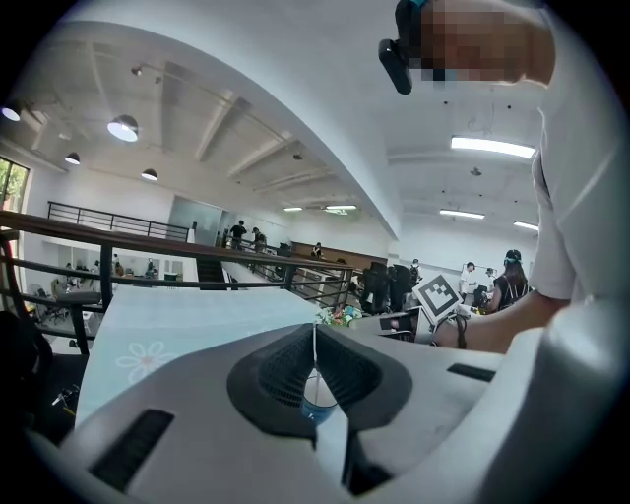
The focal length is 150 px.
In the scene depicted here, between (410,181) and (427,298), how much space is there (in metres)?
4.386

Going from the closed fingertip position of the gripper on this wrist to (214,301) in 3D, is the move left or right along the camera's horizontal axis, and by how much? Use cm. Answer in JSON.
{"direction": "left", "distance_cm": 49.8}

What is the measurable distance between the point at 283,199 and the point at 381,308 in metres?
6.076

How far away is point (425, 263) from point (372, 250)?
1900 millimetres

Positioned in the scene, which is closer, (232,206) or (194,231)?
(194,231)

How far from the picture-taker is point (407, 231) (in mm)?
4725

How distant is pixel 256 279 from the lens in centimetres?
381.7

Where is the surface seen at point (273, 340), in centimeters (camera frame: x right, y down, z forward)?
(-2.5, 5.3, 7.9)

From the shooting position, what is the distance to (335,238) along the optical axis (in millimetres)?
5957

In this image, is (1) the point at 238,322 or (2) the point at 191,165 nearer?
(1) the point at 238,322

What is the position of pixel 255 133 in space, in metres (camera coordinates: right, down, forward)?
(-1.525, -3.035, 3.079)

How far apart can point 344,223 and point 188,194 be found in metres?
6.169

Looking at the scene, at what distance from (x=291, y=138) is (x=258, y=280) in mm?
3579

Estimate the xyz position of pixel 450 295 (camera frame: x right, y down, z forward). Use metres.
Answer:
(0.216, 0.071, 0.184)

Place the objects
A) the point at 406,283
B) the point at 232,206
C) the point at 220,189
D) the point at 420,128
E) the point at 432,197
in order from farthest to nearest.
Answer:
the point at 232,206, the point at 220,189, the point at 432,197, the point at 420,128, the point at 406,283

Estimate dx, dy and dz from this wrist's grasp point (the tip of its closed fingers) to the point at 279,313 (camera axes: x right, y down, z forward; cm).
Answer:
(-19.0, 26.2, 60.4)

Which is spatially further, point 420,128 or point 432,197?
point 432,197

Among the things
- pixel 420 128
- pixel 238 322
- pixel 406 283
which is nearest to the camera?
pixel 238 322

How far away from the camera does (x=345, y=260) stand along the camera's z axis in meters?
5.767

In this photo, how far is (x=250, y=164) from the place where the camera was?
4.359 metres

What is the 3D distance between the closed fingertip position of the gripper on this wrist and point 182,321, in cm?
60.1

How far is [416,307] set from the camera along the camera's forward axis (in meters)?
0.198

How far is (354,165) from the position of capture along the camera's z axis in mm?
1822

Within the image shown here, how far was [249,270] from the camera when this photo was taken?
14.735 feet

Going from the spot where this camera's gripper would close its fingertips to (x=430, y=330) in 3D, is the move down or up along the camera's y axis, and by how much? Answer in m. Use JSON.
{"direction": "down", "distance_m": 0.068}

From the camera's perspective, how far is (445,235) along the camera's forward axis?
397.2cm

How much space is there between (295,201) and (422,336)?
6653 mm
